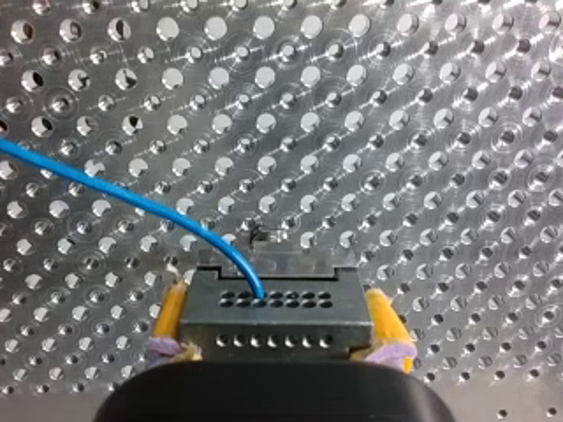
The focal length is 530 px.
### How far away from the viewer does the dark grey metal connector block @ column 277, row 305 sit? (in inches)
That's 4.7 inches.

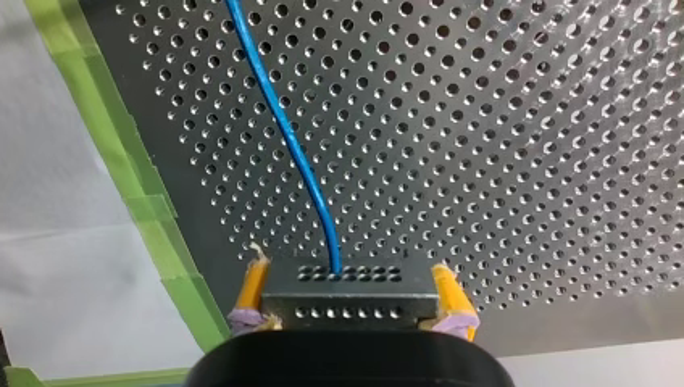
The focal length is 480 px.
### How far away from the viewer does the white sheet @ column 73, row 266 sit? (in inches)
That's 19.1 inches.

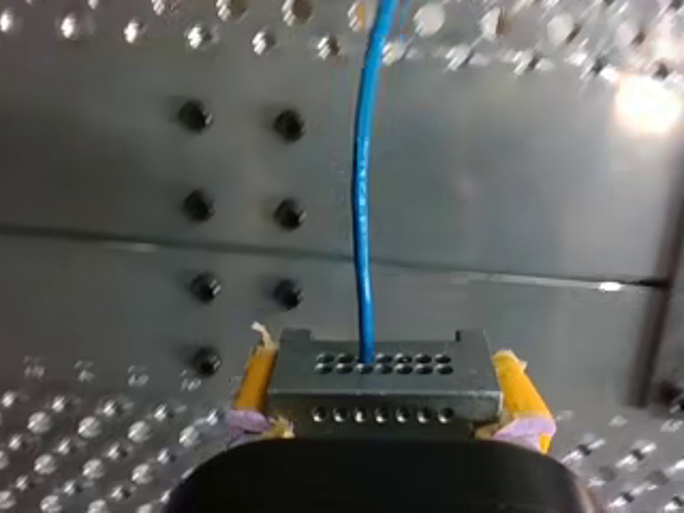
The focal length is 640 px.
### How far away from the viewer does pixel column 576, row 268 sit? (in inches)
That's 8.5 inches.

